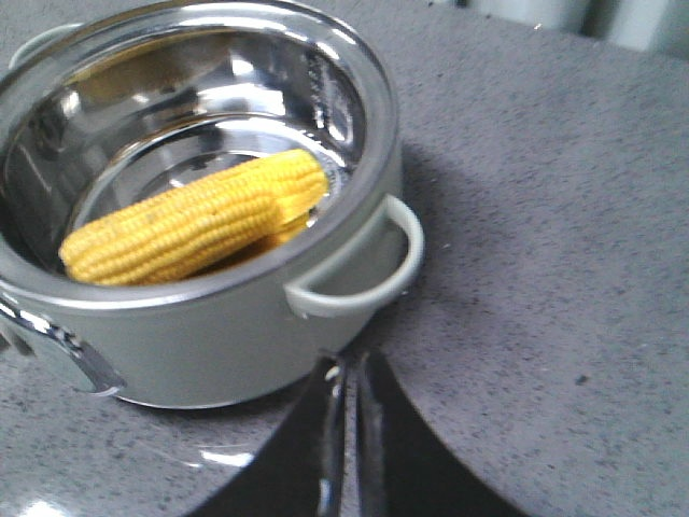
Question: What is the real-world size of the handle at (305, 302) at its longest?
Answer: The maximum extent of the handle at (305, 302) is roughly 6.6 centimetres.

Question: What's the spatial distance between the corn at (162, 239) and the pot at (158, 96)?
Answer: distance from the corn at (162, 239) to the pot at (158, 96) is roughly 14.1 centimetres

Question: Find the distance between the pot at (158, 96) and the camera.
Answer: The pot at (158, 96) appears at a camera distance of 37.1 centimetres.

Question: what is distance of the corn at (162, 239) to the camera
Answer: The corn at (162, 239) sits 28.0 centimetres from the camera.

